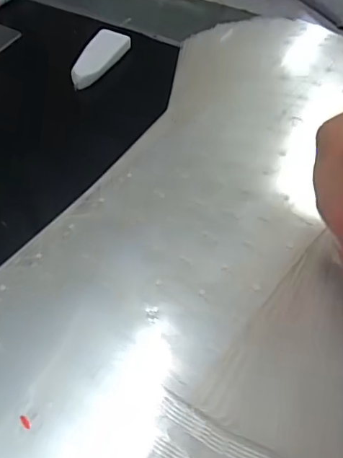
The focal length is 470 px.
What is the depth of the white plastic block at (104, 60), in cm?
32.9
